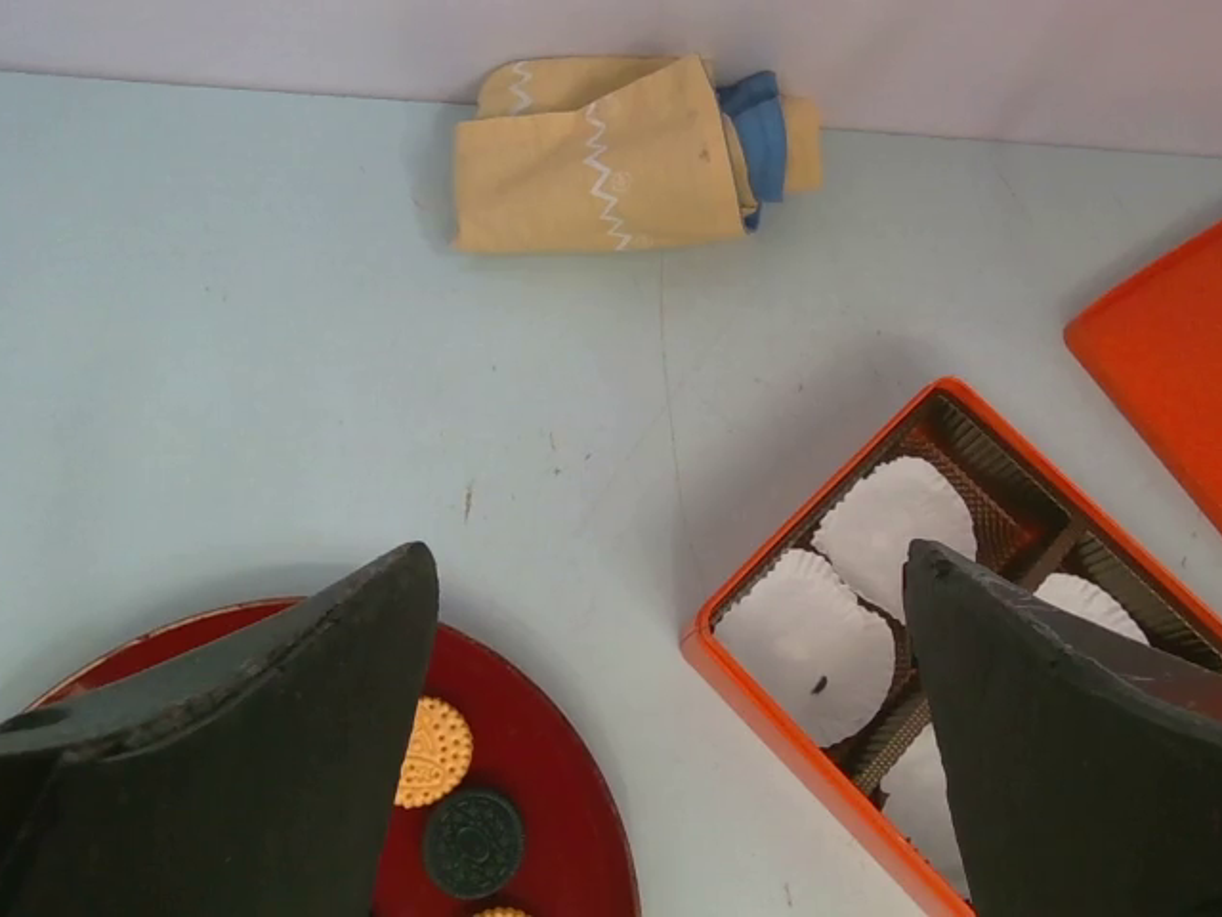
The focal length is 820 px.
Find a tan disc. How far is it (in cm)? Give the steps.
Location: (434, 768)
Edges: (425, 805), (450, 707)
Size in pixels = sqrt((450 - 425)^2 + (805 - 707)^2) = 101 px
Actual size: about 4.4 cm
Depth = focal length * actual size / size in pixels = 820 * 4.4 / 101 = 35.7 cm
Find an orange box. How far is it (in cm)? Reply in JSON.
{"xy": [1041, 526], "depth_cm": 44.8}
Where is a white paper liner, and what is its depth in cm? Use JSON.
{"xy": [902, 507], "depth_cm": 44.9}
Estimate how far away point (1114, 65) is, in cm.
52.1
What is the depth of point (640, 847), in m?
0.386
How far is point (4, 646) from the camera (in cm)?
37.6
